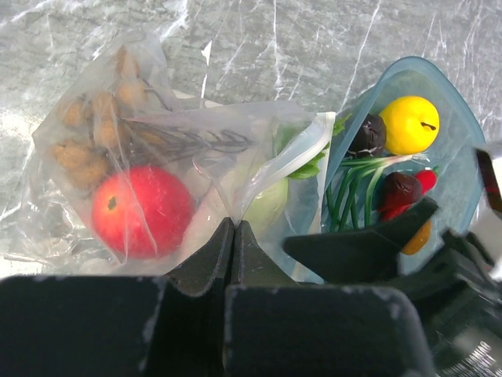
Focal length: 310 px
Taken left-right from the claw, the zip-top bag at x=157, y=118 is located 9.0cm left.
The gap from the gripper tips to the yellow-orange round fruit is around 33.8cm.
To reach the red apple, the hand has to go left.
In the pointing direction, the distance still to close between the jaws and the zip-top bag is 17.1cm.
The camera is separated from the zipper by 17.3cm.
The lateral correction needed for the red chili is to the right.
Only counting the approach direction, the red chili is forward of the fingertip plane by 22.6cm.
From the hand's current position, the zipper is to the right.
